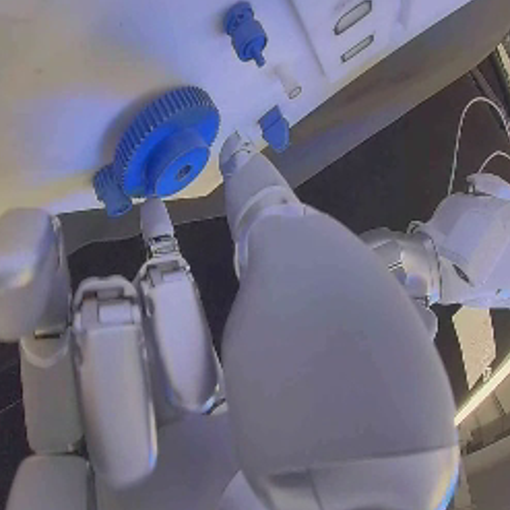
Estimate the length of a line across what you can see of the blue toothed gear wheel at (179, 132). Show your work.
True size ≈ 6.0 cm
Edge pixels: (122, 190), (211, 101)
Size in pixels = √((211 - 122)² + (190 - 101)²) = 126 px
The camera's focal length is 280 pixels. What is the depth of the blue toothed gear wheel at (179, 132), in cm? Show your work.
Depth = focal length × true size / size in pixels = 280 × 6.0 / 126 = 13.3 cm
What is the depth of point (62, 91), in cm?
8.6
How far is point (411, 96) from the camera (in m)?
0.397
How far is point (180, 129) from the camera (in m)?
0.134
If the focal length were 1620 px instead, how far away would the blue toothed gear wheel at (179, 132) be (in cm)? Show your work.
Depth = focal length × true size / size in pixels = 1620 × 6.0 / 126 = 77.1 cm
